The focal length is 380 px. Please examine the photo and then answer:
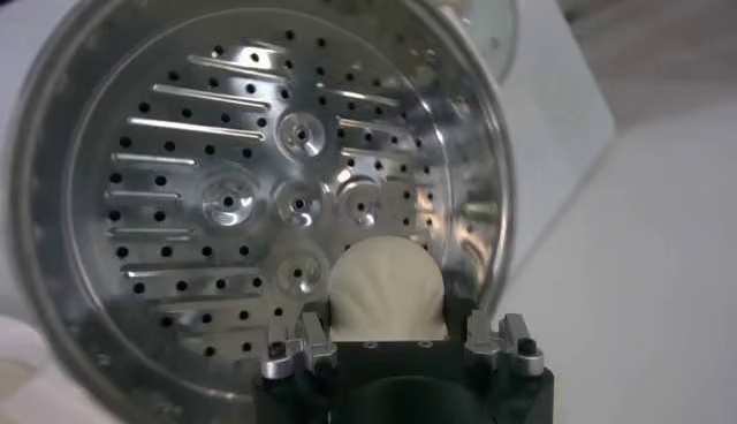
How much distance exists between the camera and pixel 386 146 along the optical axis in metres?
0.322

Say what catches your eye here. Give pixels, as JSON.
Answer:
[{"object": "baozi", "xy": [388, 288]}]

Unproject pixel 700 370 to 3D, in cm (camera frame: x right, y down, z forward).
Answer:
(32.4, 14.9, 37.0)

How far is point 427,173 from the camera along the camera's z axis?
0.340m

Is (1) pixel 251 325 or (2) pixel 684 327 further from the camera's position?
(2) pixel 684 327

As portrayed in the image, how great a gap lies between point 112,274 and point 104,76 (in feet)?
0.390

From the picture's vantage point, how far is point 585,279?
51.2 cm

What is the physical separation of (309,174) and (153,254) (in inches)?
4.64

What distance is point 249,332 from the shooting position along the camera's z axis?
268mm

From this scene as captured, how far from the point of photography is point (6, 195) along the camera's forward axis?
6.53 inches

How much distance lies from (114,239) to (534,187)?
0.565m

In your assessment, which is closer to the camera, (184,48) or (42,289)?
(42,289)

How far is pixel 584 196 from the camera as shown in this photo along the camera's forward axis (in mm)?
638

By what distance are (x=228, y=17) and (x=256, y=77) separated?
0.141 feet

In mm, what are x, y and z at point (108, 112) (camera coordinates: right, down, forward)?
(-160, -65, 229)

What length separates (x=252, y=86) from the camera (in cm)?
27.1

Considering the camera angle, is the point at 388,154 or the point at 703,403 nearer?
the point at 388,154

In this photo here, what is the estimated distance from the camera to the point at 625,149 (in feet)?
2.188
